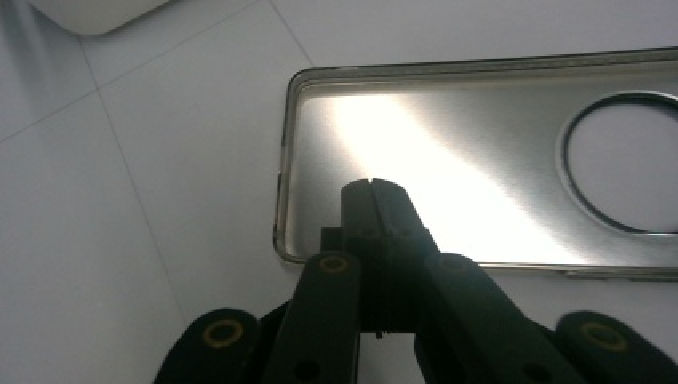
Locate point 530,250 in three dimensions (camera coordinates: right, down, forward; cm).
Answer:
(6.6, 2.0, 12.0)

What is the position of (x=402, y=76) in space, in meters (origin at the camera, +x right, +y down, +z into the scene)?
(0.026, -0.048, 0.143)

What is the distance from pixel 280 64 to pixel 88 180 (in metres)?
0.098

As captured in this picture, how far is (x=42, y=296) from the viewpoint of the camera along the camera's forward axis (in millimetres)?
137

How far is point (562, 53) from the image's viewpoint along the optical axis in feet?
0.458

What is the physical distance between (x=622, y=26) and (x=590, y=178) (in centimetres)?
6.8

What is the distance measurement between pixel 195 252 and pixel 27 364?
2.92 inches

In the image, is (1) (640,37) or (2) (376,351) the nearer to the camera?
(2) (376,351)

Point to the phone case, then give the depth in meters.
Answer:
(480, 151), 0.132 meters

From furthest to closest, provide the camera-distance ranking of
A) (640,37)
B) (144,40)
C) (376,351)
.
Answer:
(144,40) > (640,37) > (376,351)

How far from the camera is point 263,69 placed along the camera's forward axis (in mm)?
155

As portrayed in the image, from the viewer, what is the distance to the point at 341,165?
0.451ft

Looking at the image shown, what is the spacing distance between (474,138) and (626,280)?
6.9 cm

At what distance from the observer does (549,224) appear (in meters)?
0.121

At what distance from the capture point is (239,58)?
0.158m

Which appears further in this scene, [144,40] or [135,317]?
[144,40]

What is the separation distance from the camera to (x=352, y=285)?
2.51 inches

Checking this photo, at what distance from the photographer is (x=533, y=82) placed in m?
0.137
